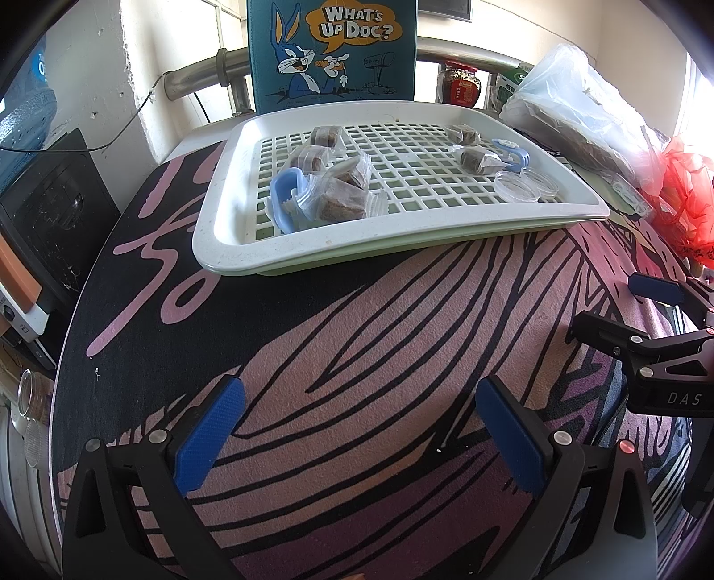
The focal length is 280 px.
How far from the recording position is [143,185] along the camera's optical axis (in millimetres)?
242

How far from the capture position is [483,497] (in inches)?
3.22

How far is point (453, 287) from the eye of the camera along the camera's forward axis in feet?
0.480

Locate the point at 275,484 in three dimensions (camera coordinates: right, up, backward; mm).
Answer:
(-33, -74, -87)

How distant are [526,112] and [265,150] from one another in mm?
402

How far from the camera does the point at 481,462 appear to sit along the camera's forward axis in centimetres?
9.1

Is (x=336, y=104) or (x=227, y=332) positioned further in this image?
(x=336, y=104)

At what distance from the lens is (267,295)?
0.469 ft

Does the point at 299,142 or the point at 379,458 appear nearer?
the point at 379,458

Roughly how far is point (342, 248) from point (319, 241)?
0.41 inches

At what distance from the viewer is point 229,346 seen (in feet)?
0.408

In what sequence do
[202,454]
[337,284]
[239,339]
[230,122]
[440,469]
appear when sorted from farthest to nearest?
[230,122] → [337,284] → [239,339] → [440,469] → [202,454]

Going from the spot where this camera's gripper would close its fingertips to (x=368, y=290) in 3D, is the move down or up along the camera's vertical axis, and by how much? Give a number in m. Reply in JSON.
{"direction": "up", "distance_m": 0.039}

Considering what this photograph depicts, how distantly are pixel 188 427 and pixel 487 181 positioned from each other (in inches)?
9.96

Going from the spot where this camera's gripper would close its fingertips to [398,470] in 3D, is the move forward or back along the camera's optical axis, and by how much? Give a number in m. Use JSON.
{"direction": "back", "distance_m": 0.039}

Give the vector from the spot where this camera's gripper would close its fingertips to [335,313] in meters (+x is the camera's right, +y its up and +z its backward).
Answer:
(-0.011, 0.028, -0.006)

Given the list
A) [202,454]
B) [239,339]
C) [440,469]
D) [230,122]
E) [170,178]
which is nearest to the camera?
[202,454]

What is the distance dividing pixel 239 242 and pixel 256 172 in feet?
0.326

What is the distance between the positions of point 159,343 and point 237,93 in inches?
18.87

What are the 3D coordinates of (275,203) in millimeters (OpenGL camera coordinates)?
(-47, 53, -142)

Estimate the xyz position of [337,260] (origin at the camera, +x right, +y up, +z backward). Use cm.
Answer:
(-1.2, 2.1, -14.7)

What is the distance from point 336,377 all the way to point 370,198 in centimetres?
9.6

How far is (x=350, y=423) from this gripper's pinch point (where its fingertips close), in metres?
0.031

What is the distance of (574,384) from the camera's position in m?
0.108

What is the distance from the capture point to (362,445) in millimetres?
99

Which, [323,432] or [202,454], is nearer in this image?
[202,454]

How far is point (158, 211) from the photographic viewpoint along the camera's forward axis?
20.0cm
